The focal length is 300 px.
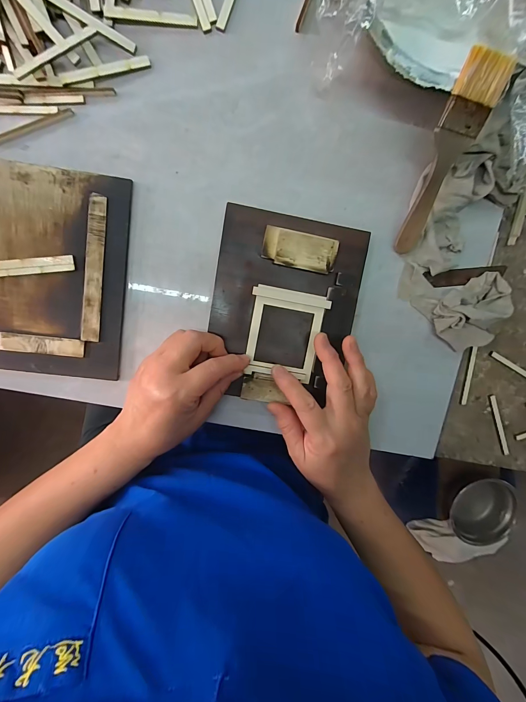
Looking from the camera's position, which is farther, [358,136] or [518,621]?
[518,621]

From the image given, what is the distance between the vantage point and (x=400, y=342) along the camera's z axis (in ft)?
1.098

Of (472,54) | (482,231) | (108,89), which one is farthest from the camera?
(482,231)

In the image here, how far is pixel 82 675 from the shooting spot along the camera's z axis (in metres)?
0.148

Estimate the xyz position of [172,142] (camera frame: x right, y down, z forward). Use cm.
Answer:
(-8.7, -20.1, 28.0)

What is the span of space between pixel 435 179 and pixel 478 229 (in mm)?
95

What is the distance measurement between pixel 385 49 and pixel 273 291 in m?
0.205

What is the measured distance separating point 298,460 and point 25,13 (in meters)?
0.458

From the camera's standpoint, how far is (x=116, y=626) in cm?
16.4

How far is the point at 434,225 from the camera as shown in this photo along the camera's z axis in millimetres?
308

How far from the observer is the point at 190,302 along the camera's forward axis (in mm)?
301

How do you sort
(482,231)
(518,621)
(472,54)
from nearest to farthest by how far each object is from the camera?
(472,54) → (482,231) → (518,621)

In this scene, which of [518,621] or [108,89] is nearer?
[108,89]

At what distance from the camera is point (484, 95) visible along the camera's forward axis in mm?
232

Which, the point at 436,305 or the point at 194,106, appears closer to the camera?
the point at 194,106

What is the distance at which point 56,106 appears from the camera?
265 mm

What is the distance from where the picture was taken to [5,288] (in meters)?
0.280

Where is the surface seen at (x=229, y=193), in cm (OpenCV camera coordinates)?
(-3.3, -15.6, 28.9)

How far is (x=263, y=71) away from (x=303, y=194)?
114mm

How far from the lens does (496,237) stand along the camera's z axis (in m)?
0.326

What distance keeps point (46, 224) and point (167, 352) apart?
173 mm

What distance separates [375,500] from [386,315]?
197 millimetres

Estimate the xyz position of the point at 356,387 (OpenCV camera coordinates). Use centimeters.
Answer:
(8.9, 3.4, 28.3)
